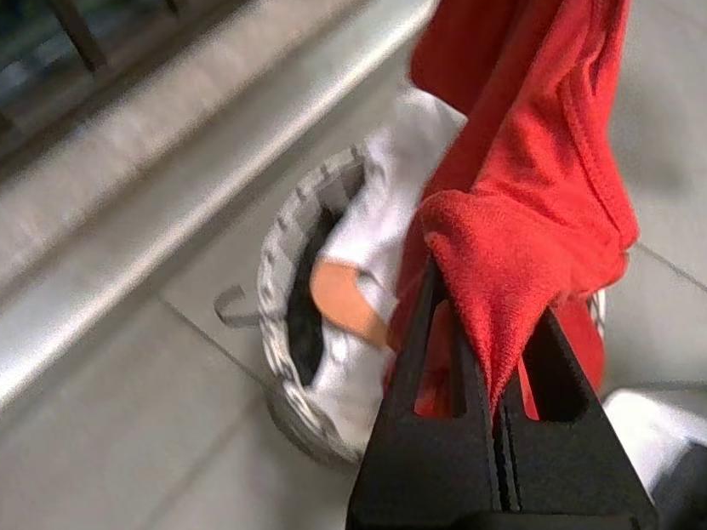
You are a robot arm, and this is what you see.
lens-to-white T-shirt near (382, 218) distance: 24.1 inches
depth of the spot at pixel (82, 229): 28.8 inches
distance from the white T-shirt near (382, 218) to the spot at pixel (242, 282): 16.7 inches
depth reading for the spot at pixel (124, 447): 34.0 inches
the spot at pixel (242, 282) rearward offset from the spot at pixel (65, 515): 5.6 inches
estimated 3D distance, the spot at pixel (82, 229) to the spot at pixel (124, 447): 13.5 inches
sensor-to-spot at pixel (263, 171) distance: 39.0 inches
